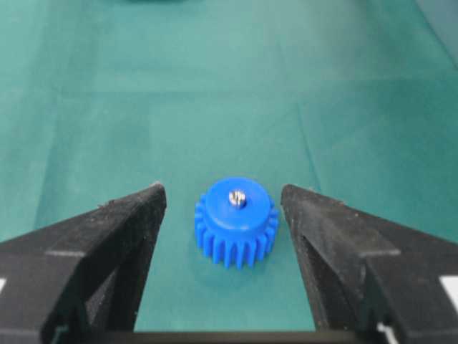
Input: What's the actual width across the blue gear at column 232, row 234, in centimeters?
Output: About 6.3 centimeters.
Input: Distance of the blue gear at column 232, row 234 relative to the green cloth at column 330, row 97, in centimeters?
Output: Best guess: 22.5 centimeters.
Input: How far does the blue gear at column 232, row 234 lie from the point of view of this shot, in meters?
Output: About 0.335 meters from the camera.
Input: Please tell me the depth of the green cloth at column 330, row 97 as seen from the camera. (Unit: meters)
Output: Roughly 0.490 meters.
